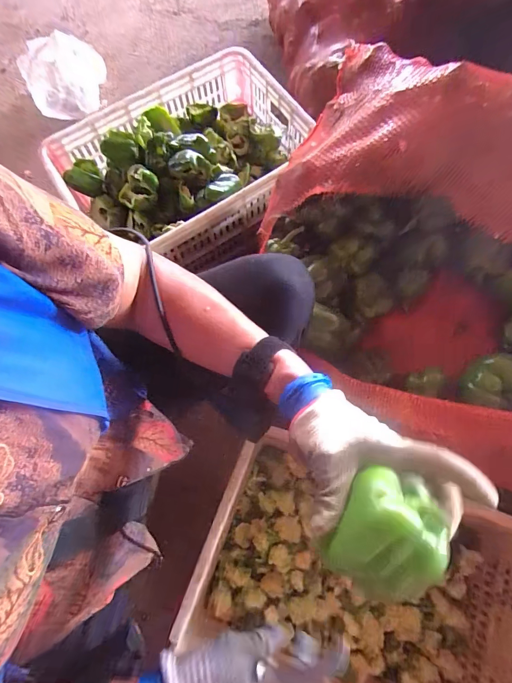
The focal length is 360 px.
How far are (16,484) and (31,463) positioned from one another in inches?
0.58

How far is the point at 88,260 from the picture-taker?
11.25 inches

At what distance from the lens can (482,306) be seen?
1.947 feet

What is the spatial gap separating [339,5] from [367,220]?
728mm

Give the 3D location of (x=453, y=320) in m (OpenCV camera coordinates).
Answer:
(0.343, -0.037, 0.621)

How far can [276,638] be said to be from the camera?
1.166 ft

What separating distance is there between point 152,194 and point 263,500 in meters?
0.653

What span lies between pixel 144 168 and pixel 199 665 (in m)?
0.773

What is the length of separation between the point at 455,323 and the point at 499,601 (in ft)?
1.587

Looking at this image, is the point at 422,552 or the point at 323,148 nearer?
the point at 422,552

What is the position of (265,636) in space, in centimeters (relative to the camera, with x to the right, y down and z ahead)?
(1.0, 29.1, 35.5)

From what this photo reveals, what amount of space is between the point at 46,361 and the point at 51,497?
10.1 cm

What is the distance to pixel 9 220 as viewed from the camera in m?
0.236

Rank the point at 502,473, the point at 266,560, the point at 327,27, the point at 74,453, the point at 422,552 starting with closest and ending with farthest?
the point at 422,552
the point at 74,453
the point at 502,473
the point at 266,560
the point at 327,27

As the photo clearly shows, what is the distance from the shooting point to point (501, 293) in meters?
0.573

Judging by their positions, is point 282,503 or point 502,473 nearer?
point 502,473

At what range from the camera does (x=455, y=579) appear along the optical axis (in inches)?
27.68

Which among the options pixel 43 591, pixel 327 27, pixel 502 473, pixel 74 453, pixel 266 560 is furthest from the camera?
pixel 327 27

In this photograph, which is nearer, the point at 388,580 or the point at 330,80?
the point at 388,580

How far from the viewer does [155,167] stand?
0.735 meters

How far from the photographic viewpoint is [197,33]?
135.1cm

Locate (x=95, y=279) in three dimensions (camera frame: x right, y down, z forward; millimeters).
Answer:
(-132, -51, 293)

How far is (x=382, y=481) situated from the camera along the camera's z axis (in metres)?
0.265
